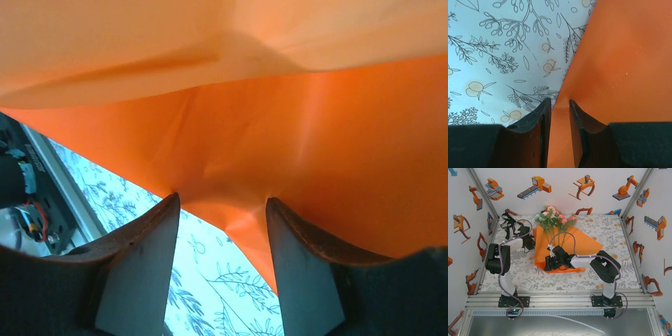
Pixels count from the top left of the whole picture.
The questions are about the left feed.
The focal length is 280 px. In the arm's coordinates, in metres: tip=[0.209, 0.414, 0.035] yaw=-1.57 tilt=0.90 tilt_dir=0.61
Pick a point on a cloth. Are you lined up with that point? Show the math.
Cloth: pixel (226, 168)
Spot straight below the gripper: (228, 199)
Offset right in the image ≈ -0.001 m
Offset up in the image ≈ 0.018 m
Image right, in the arm's axes = (cos(yaw), sin(yaw)) = (cos(-1.57), sin(-1.57)) = (0.001, -1.000)
Image up, in the arm's axes = (-sin(yaw), cos(yaw)) = (1.000, 0.001)
Move = offset right × image right + offset up × image up = -0.001 × (0.001, -1.000) + 0.018 × (1.000, 0.001) = (0.018, 0.001) m
Target = tip + move = (0.209, 0.414) + (0.018, 0.001) = (0.227, 0.415) m
Length of the move = √(0.018² + 0.001²) = 0.018 m
Lined up (within 0.02 m)? 0.018 < 0.02, so yes
